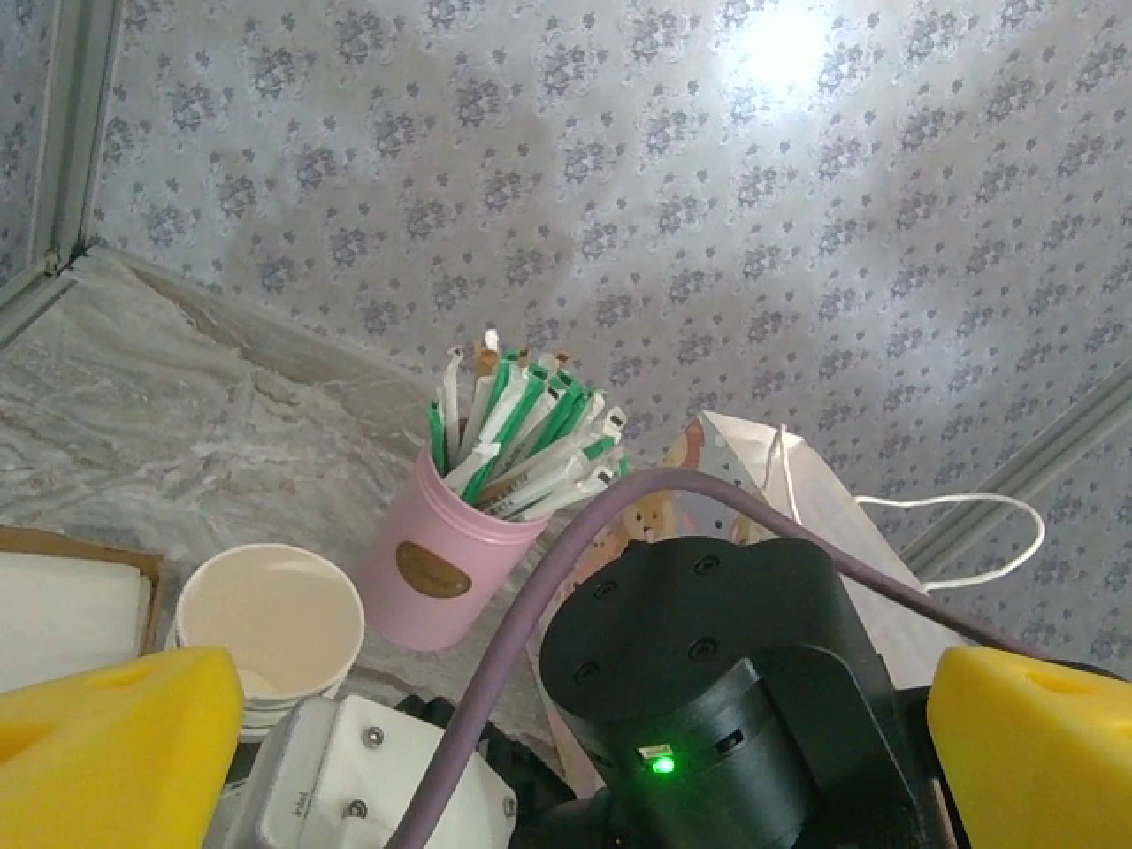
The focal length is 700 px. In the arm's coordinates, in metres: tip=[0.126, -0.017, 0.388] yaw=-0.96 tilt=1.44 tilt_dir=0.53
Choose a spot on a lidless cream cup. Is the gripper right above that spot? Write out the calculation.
Lidless cream cup: pixel (266, 628)
Going straight down, the gripper lands: below the image
Offset right in the image ≈ -0.041 m
Offset up in the image ≈ 0.205 m
Image right, in the arm's axes = (cos(yaw), sin(yaw)) = (cos(-0.96), sin(-0.96)) = (0.574, -0.819)
Image up, in the arm's axes = (-sin(yaw), cos(yaw)) = (0.819, 0.574)
Move = offset right × image right + offset up × image up = -0.041 × (0.574, -0.819) + 0.205 × (0.819, 0.574) = (0.144, 0.151) m
Target = tip + move = (0.126, -0.017) + (0.144, 0.151) = (0.270, 0.134) m
Distance to move = √(0.144² + 0.151²) = 0.209 m
Lined up (within 0.02 m)? 0.209 ≥ 0.02, so no
